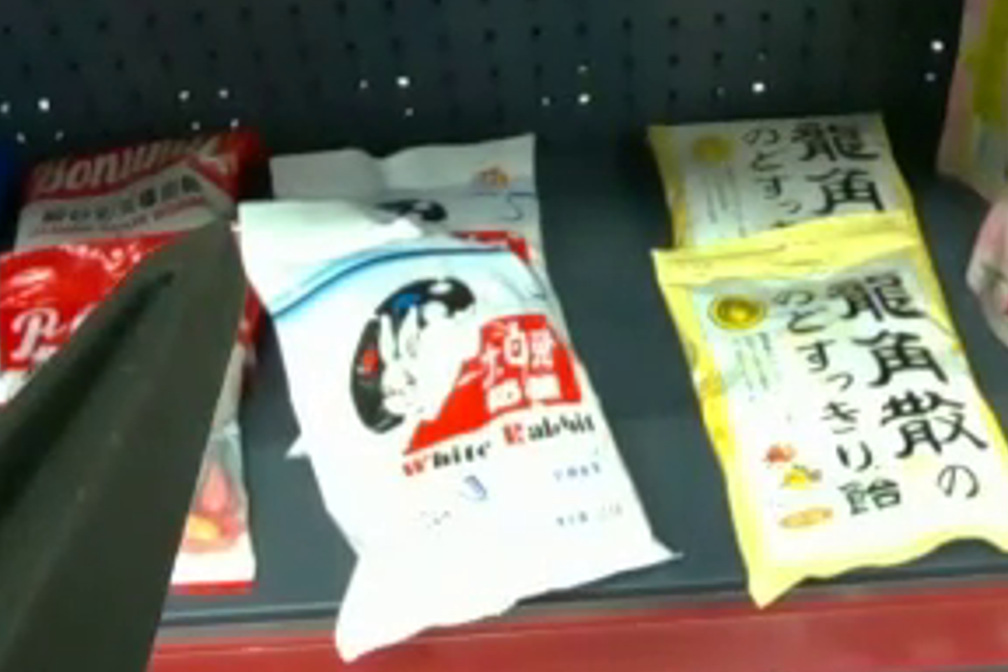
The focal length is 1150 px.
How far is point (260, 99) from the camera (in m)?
0.593
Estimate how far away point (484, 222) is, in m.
0.557
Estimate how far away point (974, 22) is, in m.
0.539
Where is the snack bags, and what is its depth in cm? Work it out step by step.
Pixel: (470, 407)
Edge pixels: (298, 432), (580, 362)
Size in the image = √((580 − 298)² + (432 − 362)²) = 291 px
Real size ≈ 11.8 cm
Depth = focal length × real size / size in the image = 1150 × 11.8 / 291 = 46.6 cm
